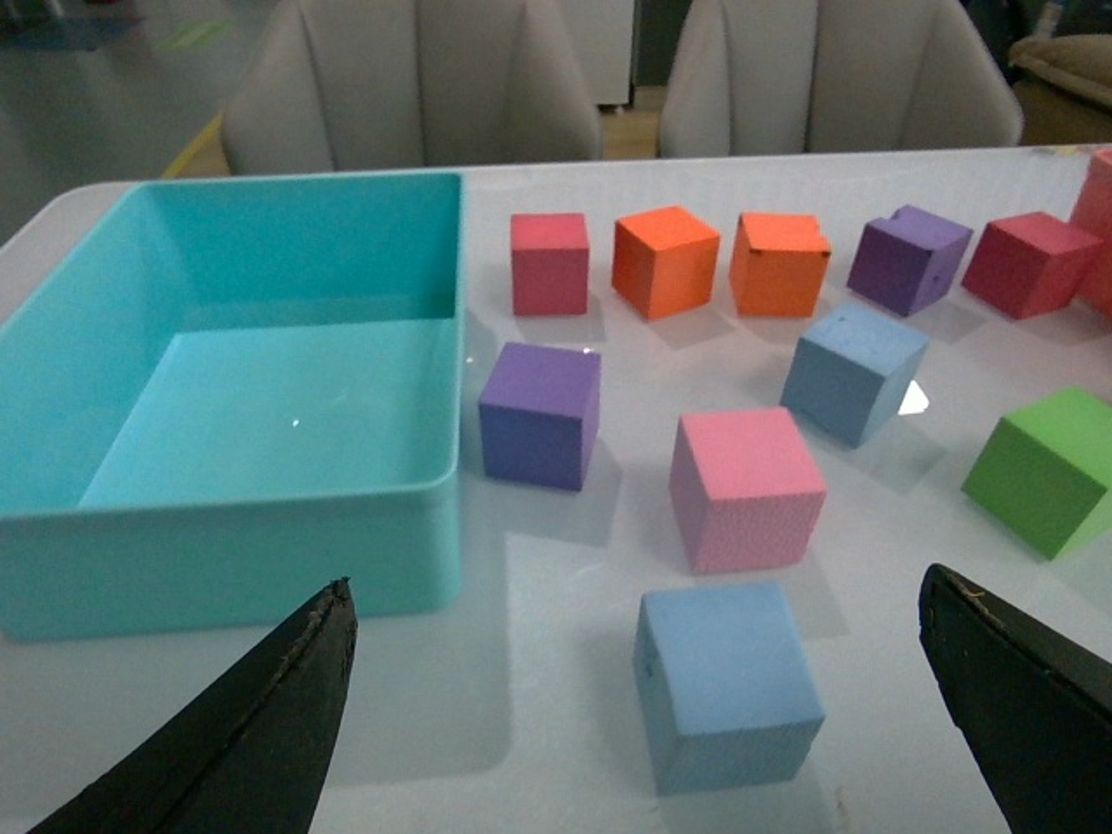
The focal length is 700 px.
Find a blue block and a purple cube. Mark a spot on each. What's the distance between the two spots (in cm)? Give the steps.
Blue block: at (732, 711), depth ≈ 25.0 cm
Purple cube: at (539, 400), depth ≈ 37.4 cm
Difference in the image plane ≈ 13.8 cm
Depth difference = 37.4 - 25.0 = 12.4 cm
Straight-line distance = √(difference in the image plane² + depth difference²) = √(13.8² + 12.4²) = 18.6 cm
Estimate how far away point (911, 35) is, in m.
0.94
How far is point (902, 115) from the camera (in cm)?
97.4
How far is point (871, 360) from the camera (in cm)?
40.8
